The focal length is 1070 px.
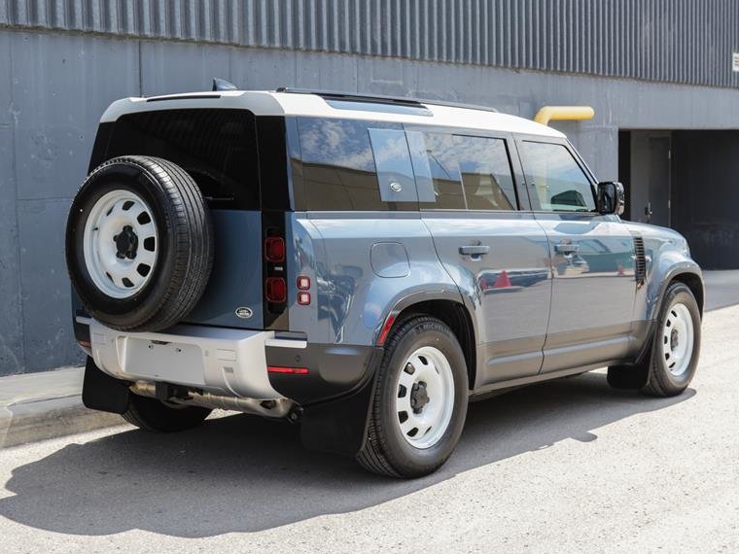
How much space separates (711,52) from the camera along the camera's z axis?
17491mm

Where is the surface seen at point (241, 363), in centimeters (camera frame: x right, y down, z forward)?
(-62, 42, 517)

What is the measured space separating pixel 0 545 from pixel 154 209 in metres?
1.66

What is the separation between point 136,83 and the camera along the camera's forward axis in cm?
912

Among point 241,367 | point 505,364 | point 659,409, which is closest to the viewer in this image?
point 241,367

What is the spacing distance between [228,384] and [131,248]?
32.8 inches

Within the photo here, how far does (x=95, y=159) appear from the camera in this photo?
19.7 ft

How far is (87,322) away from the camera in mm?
5868

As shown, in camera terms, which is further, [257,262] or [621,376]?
[621,376]

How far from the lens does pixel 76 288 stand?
5524 mm

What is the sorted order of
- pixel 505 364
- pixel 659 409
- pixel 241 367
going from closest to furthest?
pixel 241 367 < pixel 505 364 < pixel 659 409

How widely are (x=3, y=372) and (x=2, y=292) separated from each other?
24.9 inches

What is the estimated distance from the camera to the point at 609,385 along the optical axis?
8.45 metres

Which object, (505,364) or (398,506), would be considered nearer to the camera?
(398,506)

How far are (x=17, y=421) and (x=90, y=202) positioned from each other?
69.2 inches

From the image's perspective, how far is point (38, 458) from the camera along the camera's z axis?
6.16 metres

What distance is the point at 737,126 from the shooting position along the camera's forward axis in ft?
61.4

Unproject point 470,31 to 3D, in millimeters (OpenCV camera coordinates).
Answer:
(1182, -2883, 12583)

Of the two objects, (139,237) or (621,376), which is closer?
(139,237)

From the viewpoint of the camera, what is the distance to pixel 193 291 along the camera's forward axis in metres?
5.18

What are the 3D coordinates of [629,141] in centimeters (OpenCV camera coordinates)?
(475, -248, 1957)

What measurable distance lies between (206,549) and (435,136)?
2703mm

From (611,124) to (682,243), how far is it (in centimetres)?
724
